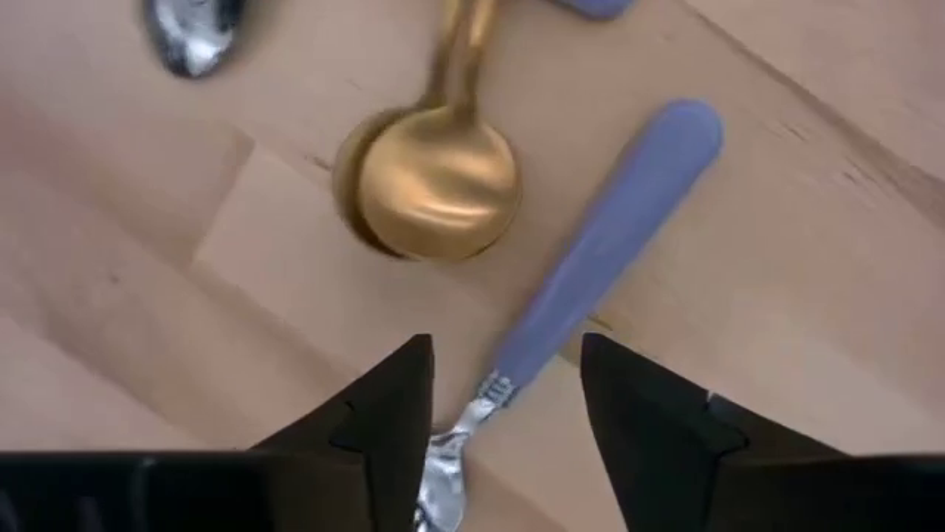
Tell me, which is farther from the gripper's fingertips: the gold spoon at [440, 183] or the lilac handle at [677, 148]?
the lilac handle

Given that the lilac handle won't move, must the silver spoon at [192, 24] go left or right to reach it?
right

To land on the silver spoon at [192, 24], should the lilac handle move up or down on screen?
up

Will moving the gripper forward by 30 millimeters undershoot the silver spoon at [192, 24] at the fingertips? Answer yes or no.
yes

